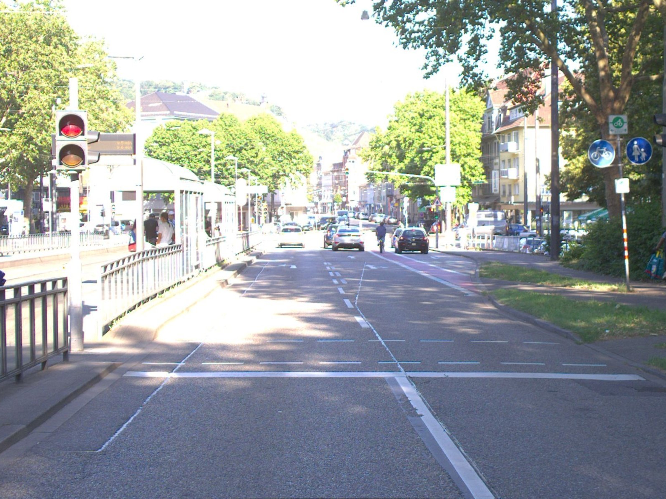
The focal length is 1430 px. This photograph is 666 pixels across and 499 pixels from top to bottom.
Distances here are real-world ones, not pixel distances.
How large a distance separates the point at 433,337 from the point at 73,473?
1183 cm

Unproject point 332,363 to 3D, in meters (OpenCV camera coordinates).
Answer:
(-0.01, 1.35, 17.00)

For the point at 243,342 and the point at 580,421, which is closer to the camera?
the point at 580,421

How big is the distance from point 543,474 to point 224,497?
2224mm

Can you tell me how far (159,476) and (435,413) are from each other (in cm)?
383

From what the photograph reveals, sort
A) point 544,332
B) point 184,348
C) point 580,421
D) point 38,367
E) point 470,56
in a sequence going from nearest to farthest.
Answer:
point 580,421, point 38,367, point 184,348, point 544,332, point 470,56

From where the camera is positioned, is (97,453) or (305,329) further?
(305,329)

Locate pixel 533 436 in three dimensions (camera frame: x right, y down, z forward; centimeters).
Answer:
(156, 144, 1109)

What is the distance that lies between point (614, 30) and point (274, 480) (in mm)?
37758

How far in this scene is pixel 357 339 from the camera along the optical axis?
67.0ft

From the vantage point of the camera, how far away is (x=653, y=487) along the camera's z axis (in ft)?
29.1

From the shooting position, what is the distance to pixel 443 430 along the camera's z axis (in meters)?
11.4

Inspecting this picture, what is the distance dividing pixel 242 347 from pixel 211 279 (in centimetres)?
1758

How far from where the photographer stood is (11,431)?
10767mm

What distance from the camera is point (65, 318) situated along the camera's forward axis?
1600 centimetres

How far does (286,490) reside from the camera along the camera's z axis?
8738 millimetres

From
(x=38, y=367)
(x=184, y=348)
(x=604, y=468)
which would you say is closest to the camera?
(x=604, y=468)

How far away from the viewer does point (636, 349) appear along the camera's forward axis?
61.9 feet

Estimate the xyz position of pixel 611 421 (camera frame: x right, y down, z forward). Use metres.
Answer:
(2.34, 1.44, 12.00)

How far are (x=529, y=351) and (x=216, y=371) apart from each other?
4693 mm

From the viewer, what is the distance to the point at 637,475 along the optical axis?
9351mm

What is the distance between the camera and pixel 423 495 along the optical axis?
8.53 m

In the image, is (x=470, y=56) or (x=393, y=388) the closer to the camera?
(x=393, y=388)
